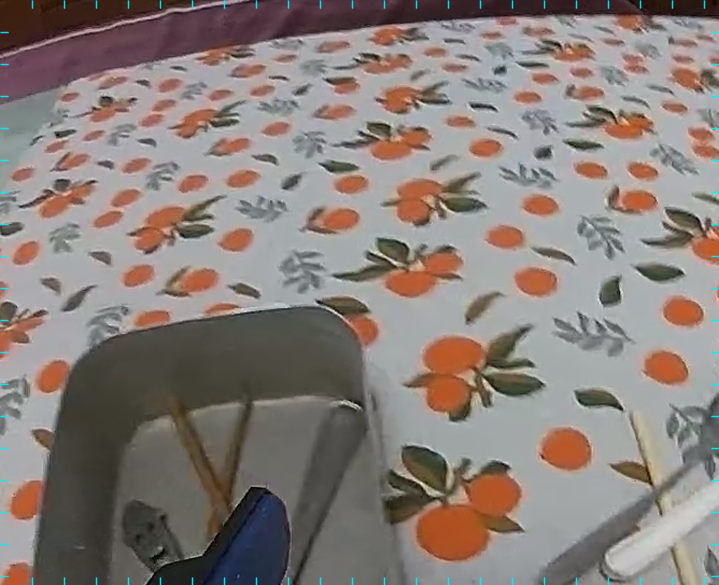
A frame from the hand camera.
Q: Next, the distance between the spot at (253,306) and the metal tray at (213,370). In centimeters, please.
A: Approx. 6.7 cm.
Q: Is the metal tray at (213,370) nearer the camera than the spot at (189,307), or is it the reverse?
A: The metal tray at (213,370).
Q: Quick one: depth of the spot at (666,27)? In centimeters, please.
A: Approx. 59.7 cm.
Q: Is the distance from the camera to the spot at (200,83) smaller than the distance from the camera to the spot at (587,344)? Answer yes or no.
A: No.
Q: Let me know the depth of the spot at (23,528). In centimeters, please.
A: Approx. 26.2 cm.
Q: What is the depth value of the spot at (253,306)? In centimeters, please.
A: Approx. 34.3 cm.
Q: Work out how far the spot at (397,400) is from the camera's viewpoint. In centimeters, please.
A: Approx. 29.0 cm.
